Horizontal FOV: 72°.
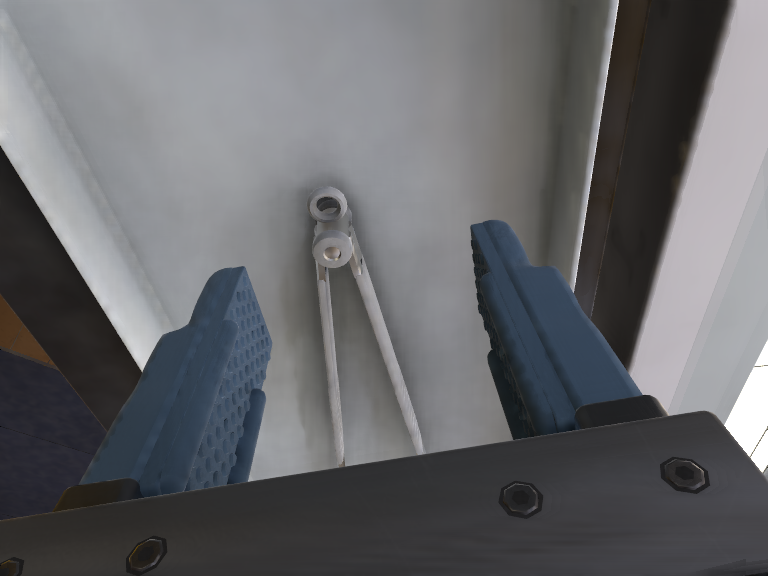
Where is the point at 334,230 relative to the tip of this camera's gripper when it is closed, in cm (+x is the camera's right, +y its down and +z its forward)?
(-1.4, -2.2, 5.6)

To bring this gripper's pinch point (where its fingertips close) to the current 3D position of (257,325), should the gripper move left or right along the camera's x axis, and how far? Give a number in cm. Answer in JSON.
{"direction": "left", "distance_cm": 3.0}

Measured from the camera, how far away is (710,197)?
21.4 centimetres

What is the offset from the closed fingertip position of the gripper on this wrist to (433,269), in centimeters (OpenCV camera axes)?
(2.9, -0.9, 10.5)

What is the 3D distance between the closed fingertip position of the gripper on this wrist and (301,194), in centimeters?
9.0

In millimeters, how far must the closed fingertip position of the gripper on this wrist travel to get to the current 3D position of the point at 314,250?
62

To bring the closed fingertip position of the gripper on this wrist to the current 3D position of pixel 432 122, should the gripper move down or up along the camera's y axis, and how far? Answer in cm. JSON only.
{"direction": "up", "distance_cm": 6.5}

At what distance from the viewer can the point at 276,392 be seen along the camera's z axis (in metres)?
0.311

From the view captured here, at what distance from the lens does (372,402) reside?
1.057ft

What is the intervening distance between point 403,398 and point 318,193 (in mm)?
126

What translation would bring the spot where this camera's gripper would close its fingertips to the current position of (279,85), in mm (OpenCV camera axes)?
(-34, -75, 44)

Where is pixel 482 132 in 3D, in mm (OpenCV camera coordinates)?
(40, -63, 214)

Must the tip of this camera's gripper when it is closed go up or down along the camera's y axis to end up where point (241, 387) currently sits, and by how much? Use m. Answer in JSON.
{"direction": "down", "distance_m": 0.024}

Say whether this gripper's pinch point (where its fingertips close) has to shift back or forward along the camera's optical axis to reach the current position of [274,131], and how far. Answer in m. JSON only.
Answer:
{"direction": "forward", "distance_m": 0.056}

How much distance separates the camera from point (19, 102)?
0.183 meters

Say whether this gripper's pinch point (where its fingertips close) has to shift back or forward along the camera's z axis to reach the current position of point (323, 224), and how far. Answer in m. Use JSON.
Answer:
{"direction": "forward", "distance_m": 0.063}

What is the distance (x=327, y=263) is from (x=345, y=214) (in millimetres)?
25

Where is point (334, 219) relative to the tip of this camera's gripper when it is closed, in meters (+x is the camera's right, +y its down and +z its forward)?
(-0.015, -0.028, 0.062)

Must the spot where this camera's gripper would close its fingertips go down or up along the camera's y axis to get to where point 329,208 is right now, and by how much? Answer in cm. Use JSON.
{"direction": "up", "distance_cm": 3.3}
